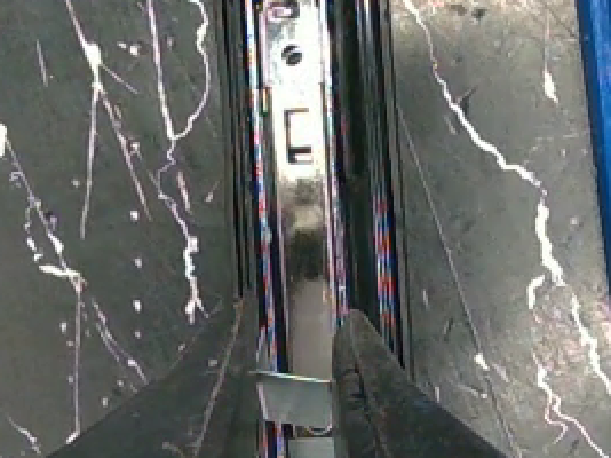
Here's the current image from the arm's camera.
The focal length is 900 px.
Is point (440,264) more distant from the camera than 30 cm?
No
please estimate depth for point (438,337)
20.6 cm from the camera.
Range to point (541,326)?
Roughly 20.2 cm from the viewpoint.
